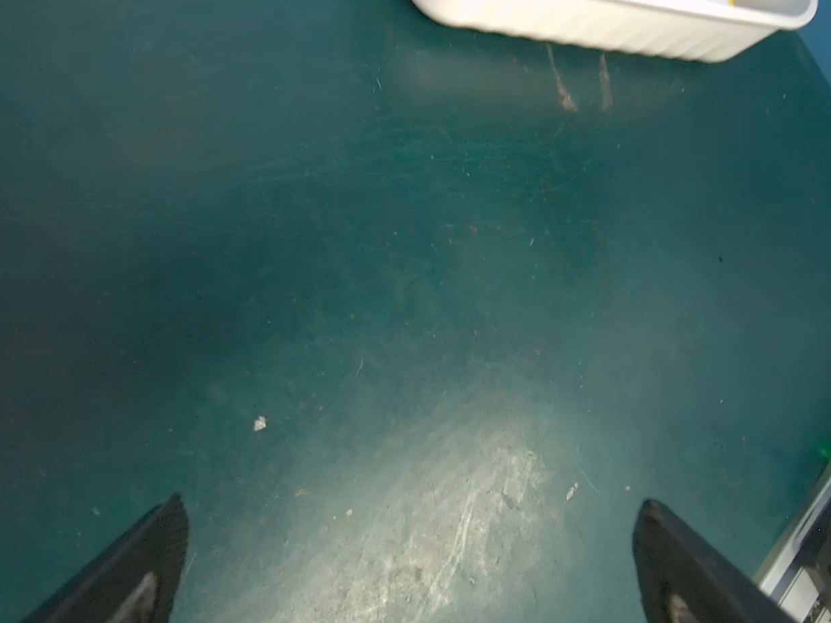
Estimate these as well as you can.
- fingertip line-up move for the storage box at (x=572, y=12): right: 11cm / up: 8cm
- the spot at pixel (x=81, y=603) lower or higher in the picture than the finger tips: lower
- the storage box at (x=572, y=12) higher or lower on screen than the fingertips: higher
